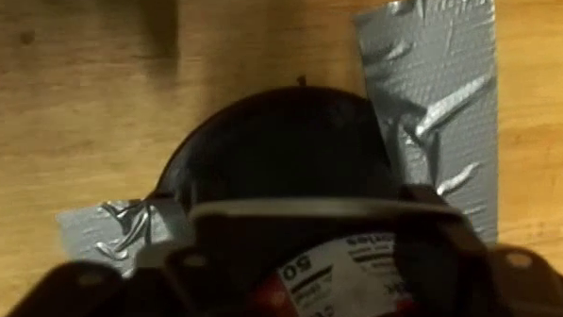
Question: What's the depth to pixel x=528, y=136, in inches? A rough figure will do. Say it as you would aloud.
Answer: eleven inches

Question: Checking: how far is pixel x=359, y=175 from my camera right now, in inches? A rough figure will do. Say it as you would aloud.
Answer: nine inches

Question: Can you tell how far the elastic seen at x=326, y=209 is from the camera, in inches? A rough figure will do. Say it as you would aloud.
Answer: six inches

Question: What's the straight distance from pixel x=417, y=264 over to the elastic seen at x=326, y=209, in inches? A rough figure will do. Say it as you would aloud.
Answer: one inch

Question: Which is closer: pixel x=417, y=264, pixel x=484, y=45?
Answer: pixel x=417, y=264

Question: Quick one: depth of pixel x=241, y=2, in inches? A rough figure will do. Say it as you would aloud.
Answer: eight inches

